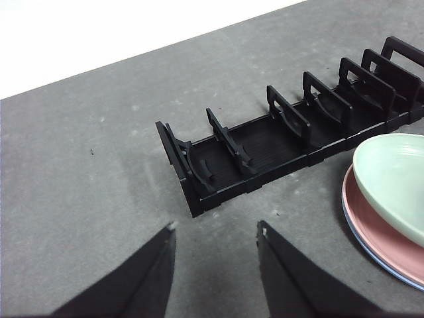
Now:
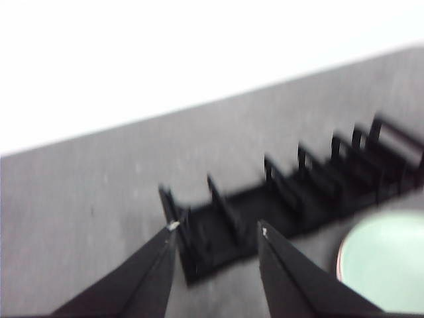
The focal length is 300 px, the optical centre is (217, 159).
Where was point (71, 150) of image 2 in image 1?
[63, 92]
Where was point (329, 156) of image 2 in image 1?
[336, 83]
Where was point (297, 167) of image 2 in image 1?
[302, 95]
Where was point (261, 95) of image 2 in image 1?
[262, 23]
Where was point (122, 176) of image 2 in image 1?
[118, 115]
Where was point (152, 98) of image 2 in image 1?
[143, 31]
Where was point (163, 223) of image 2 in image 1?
[164, 160]
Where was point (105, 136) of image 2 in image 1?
[97, 76]
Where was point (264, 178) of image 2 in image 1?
[267, 109]
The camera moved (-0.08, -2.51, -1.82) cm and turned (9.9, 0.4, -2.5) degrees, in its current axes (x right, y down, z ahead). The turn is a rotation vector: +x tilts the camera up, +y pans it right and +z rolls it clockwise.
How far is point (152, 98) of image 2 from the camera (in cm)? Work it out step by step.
In image 1: (143, 31)
Lens distortion: small
Corrected for the turn = (143, 31) rotated by (-9.9, -0.4, 2.5) degrees = (149, 86)
Shift in y = 86 - 98 = -12 px
Pixels from centre = 86 - 159 = -73 px
Depth = (focal length * move down - pixels from centre * move ahead) / shift = (300 * (-2.51) - (-73) * (-1.82)) / (-12) = (-753 - 132.86) / (-12) = -885.86 / (-12) = 73.8 cm
